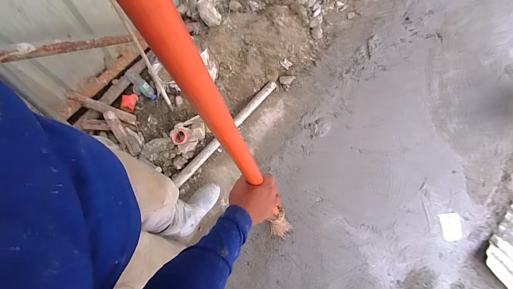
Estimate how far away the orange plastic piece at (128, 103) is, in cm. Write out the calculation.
Endpoints: (130, 94), (130, 112)
Actual size: about 10.1 cm
Size in pixels = 112 - 94 = 18 px
Focal length: about 260 px
Depth = focal length * actual size / size in pixels = 260 * 10.1 / 18 = 145.9 cm
